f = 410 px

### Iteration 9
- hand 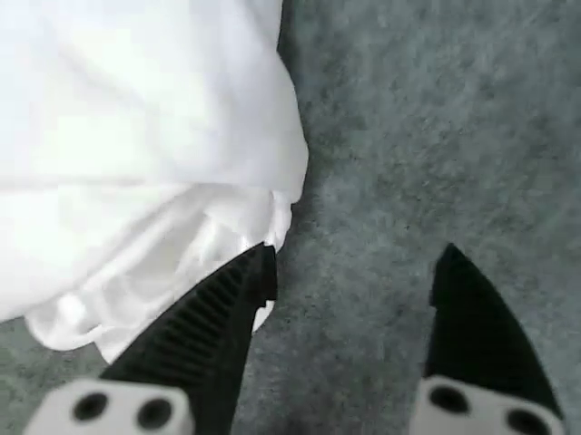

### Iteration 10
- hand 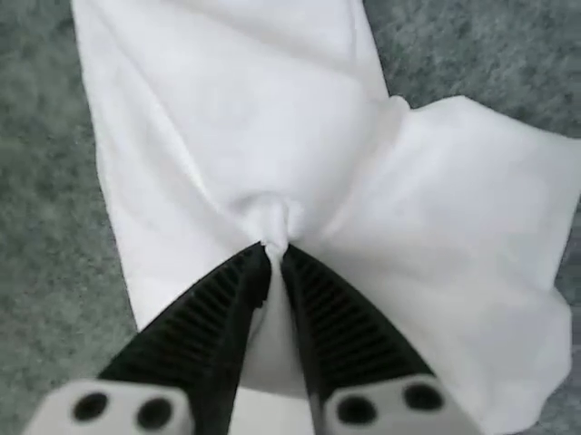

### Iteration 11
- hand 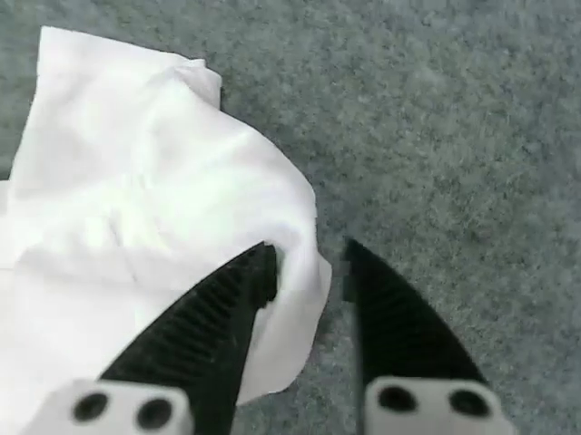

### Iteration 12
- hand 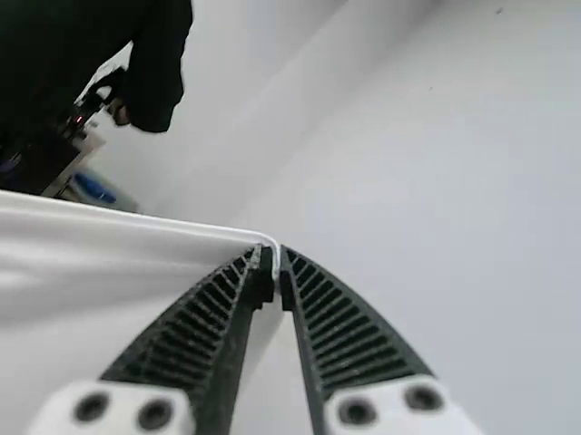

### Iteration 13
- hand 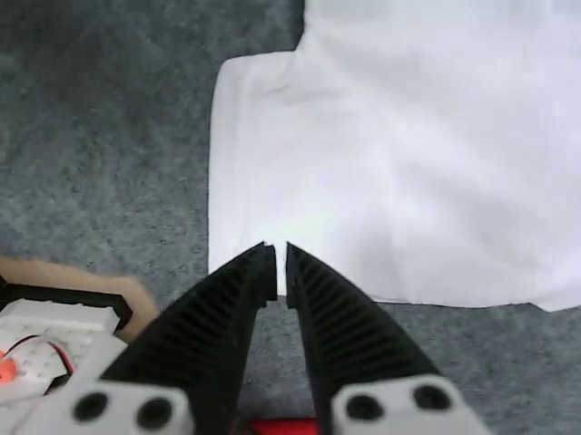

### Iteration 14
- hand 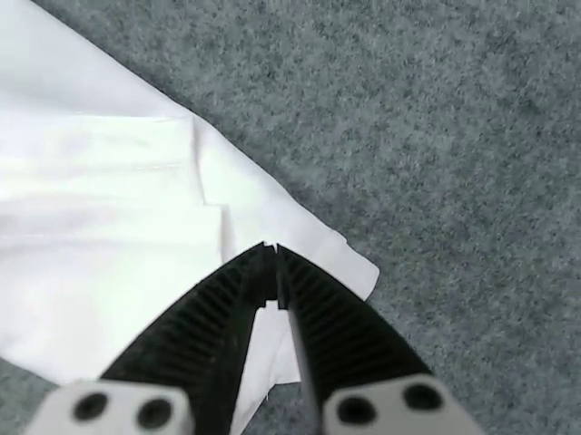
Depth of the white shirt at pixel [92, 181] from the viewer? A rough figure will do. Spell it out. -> Sixteen centimetres
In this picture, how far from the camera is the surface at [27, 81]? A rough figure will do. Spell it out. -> Sixteen centimetres
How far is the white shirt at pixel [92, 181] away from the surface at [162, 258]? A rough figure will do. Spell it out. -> Four centimetres
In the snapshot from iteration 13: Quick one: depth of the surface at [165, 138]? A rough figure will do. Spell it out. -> Nineteen centimetres
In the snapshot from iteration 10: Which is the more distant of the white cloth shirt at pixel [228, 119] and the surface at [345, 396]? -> The white cloth shirt at pixel [228, 119]
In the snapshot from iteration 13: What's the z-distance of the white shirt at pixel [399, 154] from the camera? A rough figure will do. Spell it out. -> Twenty centimetres
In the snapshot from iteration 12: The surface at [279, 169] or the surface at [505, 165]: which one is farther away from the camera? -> The surface at [279, 169]
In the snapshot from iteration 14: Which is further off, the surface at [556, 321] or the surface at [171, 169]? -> The surface at [556, 321]
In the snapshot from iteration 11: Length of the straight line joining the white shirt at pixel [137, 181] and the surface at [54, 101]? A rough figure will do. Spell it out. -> Five centimetres
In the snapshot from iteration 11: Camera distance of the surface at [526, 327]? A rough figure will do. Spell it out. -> Twenty-three centimetres
